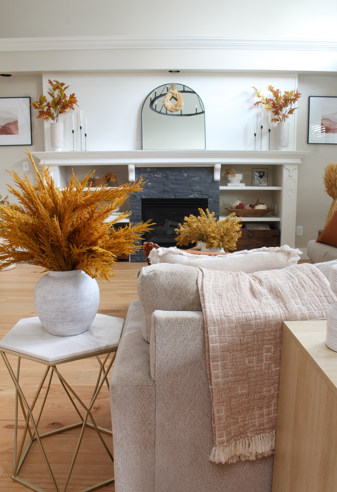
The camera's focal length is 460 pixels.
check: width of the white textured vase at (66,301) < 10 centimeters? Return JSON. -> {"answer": false}
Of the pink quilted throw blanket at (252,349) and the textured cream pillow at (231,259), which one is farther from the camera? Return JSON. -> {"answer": "textured cream pillow"}
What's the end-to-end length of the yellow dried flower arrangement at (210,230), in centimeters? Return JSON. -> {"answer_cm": 44.1}
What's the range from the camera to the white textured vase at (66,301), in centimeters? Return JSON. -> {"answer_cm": 171.6}
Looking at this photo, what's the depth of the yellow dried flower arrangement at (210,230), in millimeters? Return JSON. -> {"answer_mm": 3046}
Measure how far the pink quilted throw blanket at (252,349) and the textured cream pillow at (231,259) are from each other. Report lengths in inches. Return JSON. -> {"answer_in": 18.8}
